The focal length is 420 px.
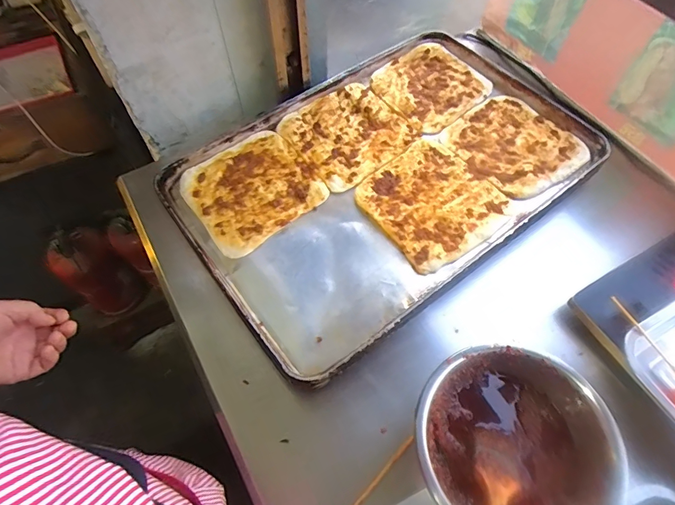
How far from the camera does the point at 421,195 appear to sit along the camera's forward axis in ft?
2.049

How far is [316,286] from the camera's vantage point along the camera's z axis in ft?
1.833

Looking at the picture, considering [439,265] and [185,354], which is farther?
[185,354]

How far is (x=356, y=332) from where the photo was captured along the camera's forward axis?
0.528m

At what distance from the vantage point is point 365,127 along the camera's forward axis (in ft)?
2.326

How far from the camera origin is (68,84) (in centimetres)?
88.7

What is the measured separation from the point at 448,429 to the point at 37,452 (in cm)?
37.9

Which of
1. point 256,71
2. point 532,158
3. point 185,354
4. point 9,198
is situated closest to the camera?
point 532,158

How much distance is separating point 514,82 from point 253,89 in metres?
0.460

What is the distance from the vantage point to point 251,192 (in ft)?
2.067

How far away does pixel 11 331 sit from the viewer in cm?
42.5

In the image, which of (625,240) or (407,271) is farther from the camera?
(625,240)

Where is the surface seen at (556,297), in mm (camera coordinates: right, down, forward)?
(317, 65, 606)

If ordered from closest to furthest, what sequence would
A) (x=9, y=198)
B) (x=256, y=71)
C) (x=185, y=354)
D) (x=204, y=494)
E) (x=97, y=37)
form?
(x=204, y=494) → (x=97, y=37) → (x=256, y=71) → (x=9, y=198) → (x=185, y=354)

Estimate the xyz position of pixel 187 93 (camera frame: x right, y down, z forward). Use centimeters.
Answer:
(-24.8, -26.3, 69.2)

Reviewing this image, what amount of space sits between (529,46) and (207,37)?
1.967 ft

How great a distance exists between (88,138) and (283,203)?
477 mm

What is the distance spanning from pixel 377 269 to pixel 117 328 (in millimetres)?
1010

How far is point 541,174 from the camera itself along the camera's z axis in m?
0.639

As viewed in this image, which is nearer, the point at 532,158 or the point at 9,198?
the point at 532,158

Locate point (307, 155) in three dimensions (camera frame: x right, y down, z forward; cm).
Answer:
(-4.9, -15.7, 67.3)

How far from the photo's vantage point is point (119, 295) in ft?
3.843

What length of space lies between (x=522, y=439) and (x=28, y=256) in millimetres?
1138
